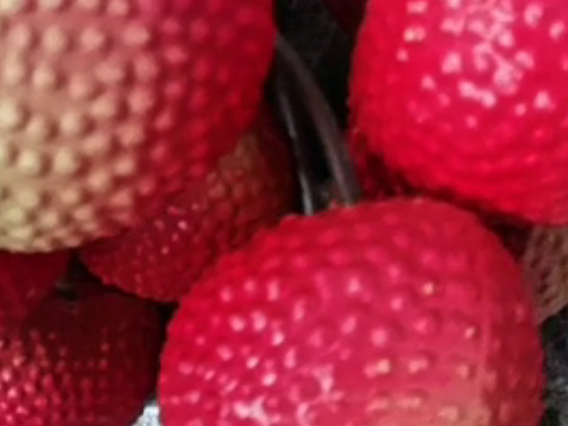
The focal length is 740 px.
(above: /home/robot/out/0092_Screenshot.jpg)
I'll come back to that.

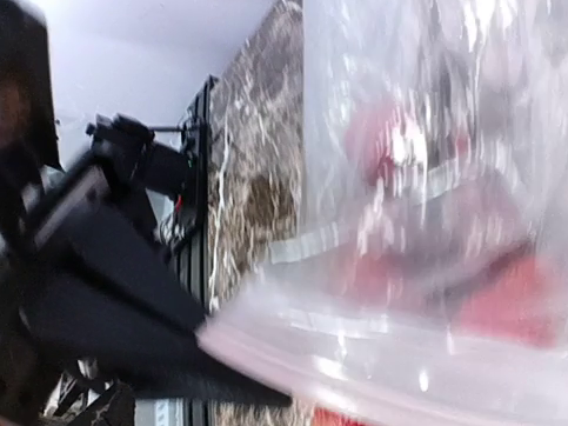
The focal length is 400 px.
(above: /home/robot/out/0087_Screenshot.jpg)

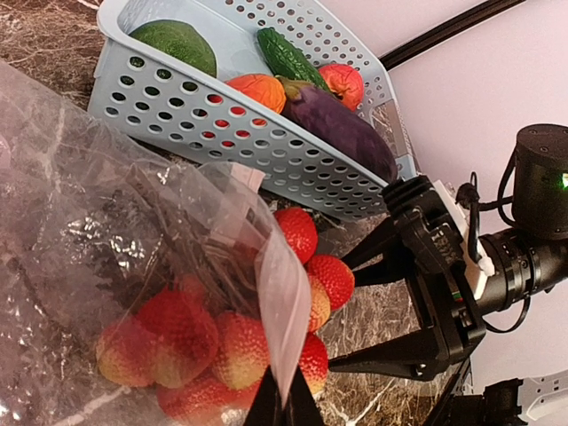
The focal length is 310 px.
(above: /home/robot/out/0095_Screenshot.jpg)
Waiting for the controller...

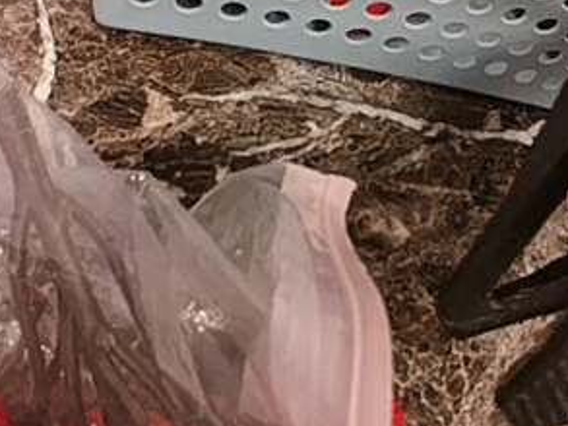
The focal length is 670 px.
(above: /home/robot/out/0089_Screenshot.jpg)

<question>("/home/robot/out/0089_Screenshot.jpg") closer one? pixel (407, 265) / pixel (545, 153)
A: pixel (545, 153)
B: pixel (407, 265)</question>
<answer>A</answer>
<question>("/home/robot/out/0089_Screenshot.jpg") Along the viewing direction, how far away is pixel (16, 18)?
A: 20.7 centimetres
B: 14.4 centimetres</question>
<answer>A</answer>
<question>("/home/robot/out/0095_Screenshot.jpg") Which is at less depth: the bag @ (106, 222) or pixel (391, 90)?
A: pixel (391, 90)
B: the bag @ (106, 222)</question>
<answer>B</answer>
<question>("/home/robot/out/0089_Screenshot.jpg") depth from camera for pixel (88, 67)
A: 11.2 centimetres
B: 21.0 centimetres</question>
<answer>B</answer>
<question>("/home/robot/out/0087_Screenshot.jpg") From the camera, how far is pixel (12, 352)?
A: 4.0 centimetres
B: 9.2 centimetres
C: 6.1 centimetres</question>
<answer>B</answer>
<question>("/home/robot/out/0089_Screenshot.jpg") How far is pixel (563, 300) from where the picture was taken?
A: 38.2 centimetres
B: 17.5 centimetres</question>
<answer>B</answer>
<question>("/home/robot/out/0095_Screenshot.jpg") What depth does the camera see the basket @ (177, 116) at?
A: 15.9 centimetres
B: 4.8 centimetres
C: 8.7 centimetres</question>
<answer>A</answer>
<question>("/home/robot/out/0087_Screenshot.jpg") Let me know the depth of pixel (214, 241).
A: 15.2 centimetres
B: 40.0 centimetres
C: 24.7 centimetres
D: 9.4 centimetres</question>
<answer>B</answer>
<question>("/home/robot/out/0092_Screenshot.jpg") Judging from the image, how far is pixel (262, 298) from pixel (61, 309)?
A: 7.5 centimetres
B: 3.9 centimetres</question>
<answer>B</answer>
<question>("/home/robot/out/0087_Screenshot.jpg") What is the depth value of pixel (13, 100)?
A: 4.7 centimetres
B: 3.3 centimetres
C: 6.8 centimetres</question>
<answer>C</answer>
